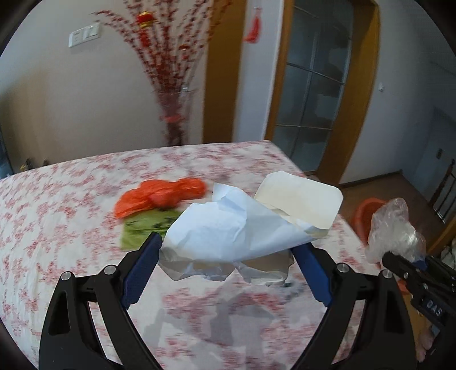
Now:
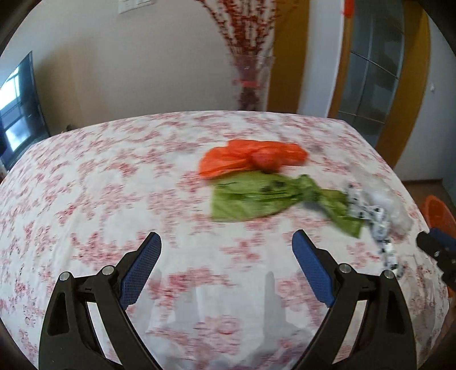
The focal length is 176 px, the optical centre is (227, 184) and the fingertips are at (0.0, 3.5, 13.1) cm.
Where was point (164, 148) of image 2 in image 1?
[95, 192]
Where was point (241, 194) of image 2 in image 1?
[140, 230]
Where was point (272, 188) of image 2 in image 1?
[162, 224]
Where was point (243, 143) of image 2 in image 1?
[148, 185]
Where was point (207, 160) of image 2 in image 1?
[119, 204]
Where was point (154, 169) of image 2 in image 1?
[87, 211]
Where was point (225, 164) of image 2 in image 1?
[130, 206]
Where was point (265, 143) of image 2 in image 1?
[161, 185]
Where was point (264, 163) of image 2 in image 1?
[160, 203]
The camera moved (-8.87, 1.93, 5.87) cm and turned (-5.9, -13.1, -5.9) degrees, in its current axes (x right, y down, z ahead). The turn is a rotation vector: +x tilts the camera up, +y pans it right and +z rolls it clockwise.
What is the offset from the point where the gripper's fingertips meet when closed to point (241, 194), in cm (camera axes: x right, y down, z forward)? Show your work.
In image 1: (140, 230)
Lens distortion: too large to triangulate
Depth by eye ≈ 19.2 cm
Right of the camera = (x − centre x) × depth / focal length = (241 − 227) × 19.2 / 176 = 1.5 cm
Down from the camera = (y − centre y) × depth / focal length = (194 − 184) × 19.2 / 176 = 1.1 cm
From the fingertips = (right, down, depth) − fingertips = (1.5, 1.1, 19.2) − (0.0, 3.5, 13.1) = (1.5, -2.4, 6.1) cm
Would closing now pinch that exact spot? no
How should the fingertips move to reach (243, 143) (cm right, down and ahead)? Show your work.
In image 1: (148, 185)
Lens distortion: too large to triangulate
Depth by eye ≈ 24.4 cm
Right of the camera = (x − centre x) × depth / focal length = (243 − 227) × 24.4 / 176 = 2.2 cm
Down from the camera = (y − centre y) × depth / focal length = (143 − 184) × 24.4 / 176 = -5.7 cm
From the fingertips = (right, down, depth) − fingertips = (2.2, -5.7, 24.4) − (0.0, 3.5, 13.1) = (2.2, -9.2, 11.3) cm
Would closing now pinch that exact spot? no
